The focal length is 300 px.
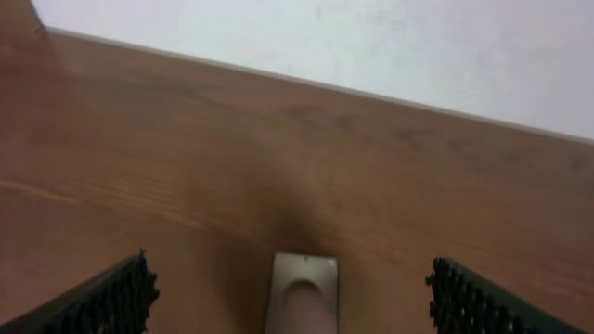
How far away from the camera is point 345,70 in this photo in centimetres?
56.2

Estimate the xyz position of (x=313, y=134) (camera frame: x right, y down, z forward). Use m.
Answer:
(0.023, -0.053, 0.494)

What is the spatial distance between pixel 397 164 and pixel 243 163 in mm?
241

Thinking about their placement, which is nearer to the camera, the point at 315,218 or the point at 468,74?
the point at 315,218

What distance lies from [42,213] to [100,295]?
0.37 meters

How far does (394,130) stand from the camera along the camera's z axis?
1.754ft

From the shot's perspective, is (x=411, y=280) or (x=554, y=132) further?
(x=554, y=132)

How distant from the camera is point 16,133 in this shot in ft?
1.33

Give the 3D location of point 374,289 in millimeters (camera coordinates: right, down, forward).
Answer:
(86, 141, 346)

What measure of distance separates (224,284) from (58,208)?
21.7cm

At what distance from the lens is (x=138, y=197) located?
37.5cm

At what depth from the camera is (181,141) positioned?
0.44m

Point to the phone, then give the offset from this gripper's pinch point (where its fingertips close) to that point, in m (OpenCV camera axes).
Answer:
[303, 292], offset (0.006, 0.105, 0.237)

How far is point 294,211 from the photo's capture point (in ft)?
1.30

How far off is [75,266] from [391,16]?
54.3cm

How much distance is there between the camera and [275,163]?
17.48 inches

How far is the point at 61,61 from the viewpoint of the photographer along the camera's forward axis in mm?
515
